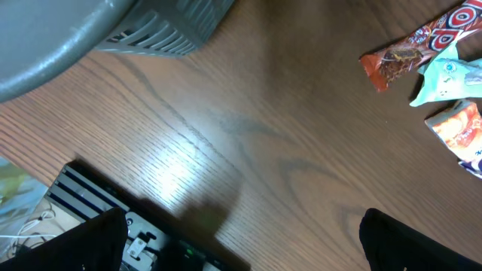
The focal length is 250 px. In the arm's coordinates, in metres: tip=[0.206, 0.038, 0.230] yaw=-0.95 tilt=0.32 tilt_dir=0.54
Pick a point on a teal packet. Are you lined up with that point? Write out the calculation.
Teal packet: at (453, 81)
Going straight down, the gripper lands at: (237, 136)
Offset right in the image: about 0.252 m
Offset up in the image: about 0.073 m
Image right, in the arm's axes = (cos(yaw), sin(yaw)) = (cos(-0.95), sin(-0.95)) = (0.582, -0.813)
Image up, in the arm's axes = (-sin(yaw), cos(yaw)) = (0.813, 0.582)
Move = offset right * image right + offset up * image up = 0.252 * (0.582, -0.813) + 0.073 * (0.813, 0.582) = (0.206, -0.162) m
New position = tip + move = (0.206, 0.038) + (0.206, -0.162) = (0.412, -0.124) m
Distance to move = sqrt(0.206^2 + (-0.162)^2) = 0.262 m
Lined up (within 0.02 m)? 0.262 >= 0.02, so no
